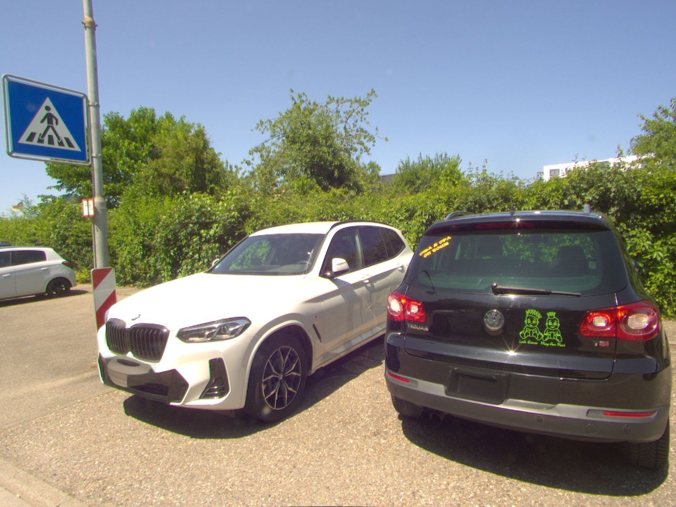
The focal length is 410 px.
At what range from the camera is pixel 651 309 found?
7.68 feet

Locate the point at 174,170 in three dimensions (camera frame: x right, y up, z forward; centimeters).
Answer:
(-643, 317, 1626)

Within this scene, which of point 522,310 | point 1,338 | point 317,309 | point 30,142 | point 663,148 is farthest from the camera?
point 663,148

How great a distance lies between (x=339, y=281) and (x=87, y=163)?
3.33m

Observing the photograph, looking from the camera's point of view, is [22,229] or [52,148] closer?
[52,148]

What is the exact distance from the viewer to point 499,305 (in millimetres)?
2423

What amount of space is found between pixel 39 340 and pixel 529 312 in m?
7.49

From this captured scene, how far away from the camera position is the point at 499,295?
2424mm

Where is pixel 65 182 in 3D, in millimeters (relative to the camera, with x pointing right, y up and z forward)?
(-18371, 4580, 27641)

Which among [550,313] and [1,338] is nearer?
[550,313]

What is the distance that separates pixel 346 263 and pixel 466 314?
1.96m

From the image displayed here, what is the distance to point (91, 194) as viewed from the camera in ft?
78.4

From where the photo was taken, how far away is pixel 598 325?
2337mm

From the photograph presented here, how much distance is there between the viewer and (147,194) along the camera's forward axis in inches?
773

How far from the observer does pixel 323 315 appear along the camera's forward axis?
400 cm

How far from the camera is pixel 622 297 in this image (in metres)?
2.30

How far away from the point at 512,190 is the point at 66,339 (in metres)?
7.99

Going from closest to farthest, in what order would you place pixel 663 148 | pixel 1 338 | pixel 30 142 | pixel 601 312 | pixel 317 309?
pixel 601 312, pixel 317 309, pixel 30 142, pixel 1 338, pixel 663 148

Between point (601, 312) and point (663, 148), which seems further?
point (663, 148)

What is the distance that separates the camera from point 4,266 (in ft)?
34.0

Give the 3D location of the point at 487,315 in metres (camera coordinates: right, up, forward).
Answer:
(0.88, -0.35, 2.45)

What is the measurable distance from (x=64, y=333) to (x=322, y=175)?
34.7ft

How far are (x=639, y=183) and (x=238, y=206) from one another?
860cm
